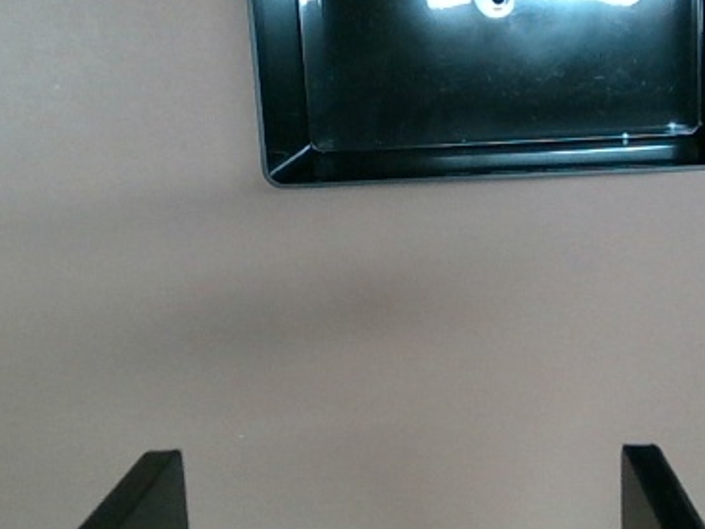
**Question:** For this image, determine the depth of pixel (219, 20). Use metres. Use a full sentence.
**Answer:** The camera sees pixel (219, 20) at a depth of 0.568 m.

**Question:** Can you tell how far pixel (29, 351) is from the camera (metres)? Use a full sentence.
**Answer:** The photo places pixel (29, 351) at a depth of 0.668 m.

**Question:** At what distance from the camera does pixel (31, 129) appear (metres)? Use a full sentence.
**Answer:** Judging by eye, pixel (31, 129) is 0.615 m from the camera.

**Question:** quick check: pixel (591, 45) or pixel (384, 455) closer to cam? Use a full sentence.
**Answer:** Measured from the camera, the closer of pixel (591, 45) and pixel (384, 455) is pixel (591, 45).

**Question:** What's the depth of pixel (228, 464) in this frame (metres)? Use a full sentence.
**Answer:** The distance between the lens and pixel (228, 464) is 0.667 m.

